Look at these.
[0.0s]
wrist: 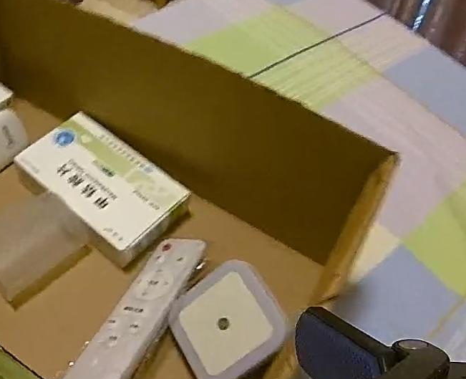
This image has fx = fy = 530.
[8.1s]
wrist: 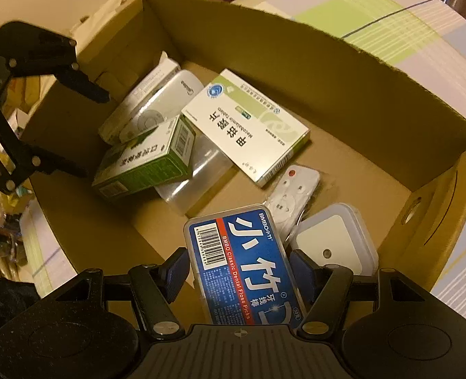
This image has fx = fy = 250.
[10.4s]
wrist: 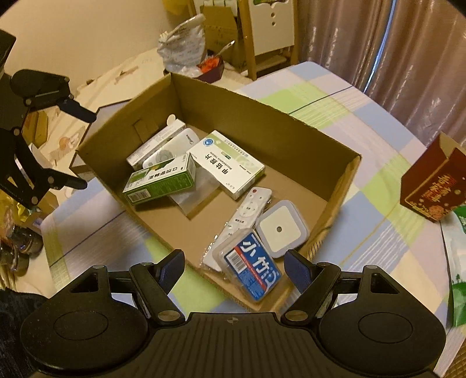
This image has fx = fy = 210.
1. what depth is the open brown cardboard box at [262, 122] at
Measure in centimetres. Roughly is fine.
29
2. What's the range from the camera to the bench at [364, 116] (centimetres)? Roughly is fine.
42
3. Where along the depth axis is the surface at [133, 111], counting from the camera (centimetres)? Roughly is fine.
31
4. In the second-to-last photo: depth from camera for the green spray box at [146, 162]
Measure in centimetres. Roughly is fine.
21
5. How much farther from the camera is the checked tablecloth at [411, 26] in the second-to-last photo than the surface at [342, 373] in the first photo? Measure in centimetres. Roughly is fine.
13
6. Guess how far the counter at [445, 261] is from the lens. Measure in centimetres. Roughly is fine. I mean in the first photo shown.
42
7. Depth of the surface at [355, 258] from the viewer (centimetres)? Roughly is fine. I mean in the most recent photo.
29
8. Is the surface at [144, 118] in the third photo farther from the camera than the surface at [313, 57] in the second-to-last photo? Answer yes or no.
yes
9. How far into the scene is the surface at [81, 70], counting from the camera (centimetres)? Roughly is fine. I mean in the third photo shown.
104
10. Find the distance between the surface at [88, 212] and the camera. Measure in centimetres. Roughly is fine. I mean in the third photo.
35
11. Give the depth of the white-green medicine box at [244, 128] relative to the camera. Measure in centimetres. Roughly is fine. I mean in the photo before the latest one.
24
